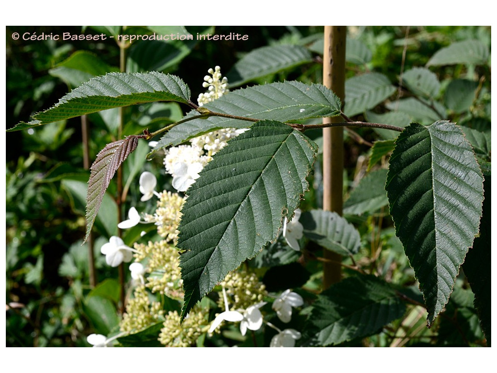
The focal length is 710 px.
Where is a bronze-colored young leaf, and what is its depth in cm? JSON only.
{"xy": [106, 174], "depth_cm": 41.2}
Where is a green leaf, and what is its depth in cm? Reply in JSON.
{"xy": [435, 204], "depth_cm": 40.0}
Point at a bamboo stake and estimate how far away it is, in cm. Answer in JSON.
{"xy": [334, 139], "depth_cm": 55.0}
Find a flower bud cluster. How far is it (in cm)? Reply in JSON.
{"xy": [162, 267], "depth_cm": 51.1}
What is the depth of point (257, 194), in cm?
40.4
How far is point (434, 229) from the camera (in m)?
0.396
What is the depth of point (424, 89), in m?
0.703
